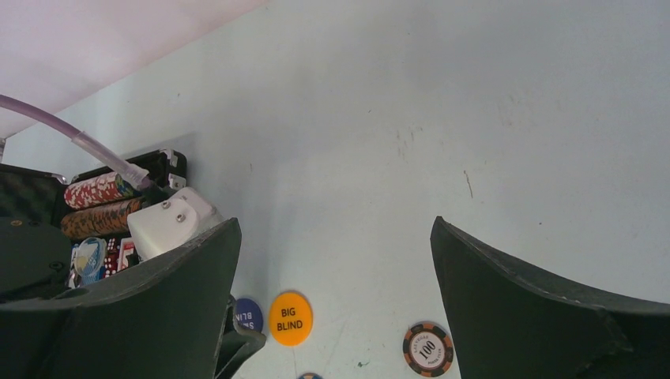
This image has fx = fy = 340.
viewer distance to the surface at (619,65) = 264 mm
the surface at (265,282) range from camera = 353 mm
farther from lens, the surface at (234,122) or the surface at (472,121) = the surface at (234,122)
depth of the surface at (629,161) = 246 mm
